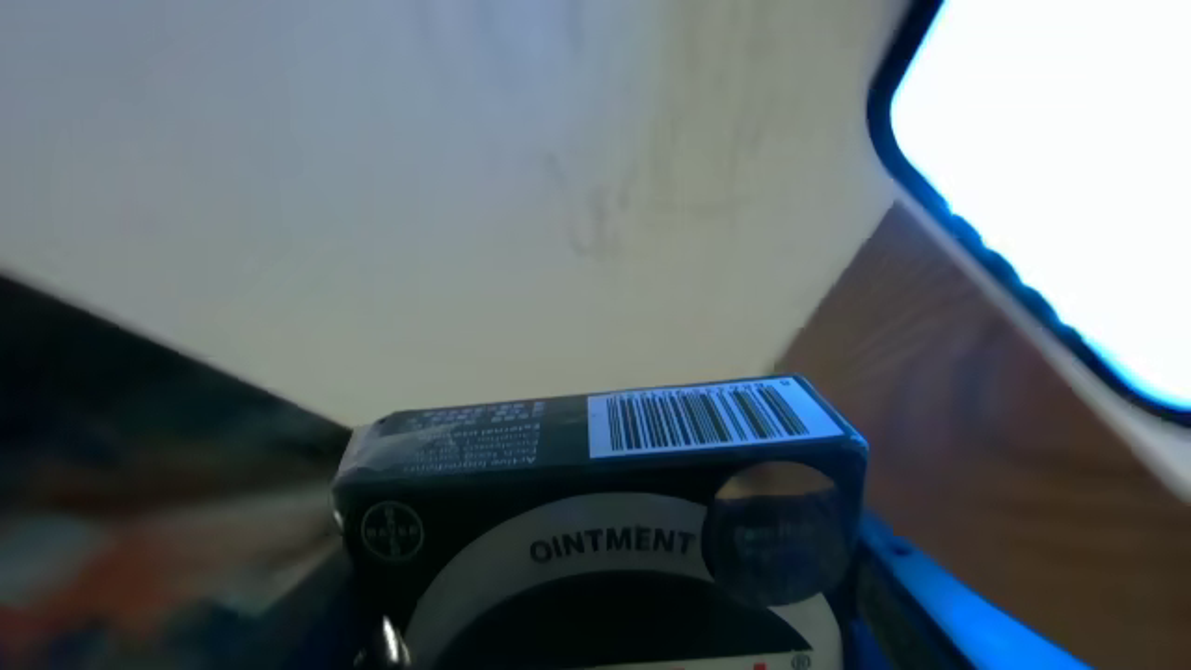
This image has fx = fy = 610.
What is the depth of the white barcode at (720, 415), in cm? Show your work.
Actual span: about 3.0 cm
Edge pixels: (588, 426), (818, 407)
Span in pixels = sqrt((818 - 588)^2 + (426 - 407)^2) = 231 px
Depth = focal length * actual span / span in pixels = 610 * 3.0 / 231 = 7.9 cm
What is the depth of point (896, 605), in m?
0.06
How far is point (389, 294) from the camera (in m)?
0.28
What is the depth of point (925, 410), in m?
0.28
